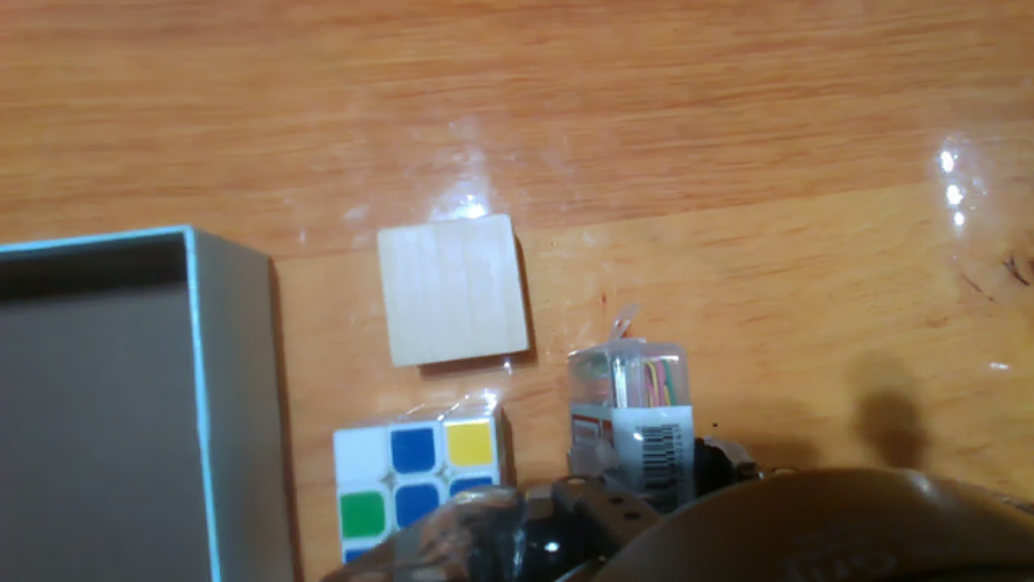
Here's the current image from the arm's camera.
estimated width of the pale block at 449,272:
4.8 centimetres
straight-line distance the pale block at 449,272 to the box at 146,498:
16.1 centimetres
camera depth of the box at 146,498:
29.8 centimetres
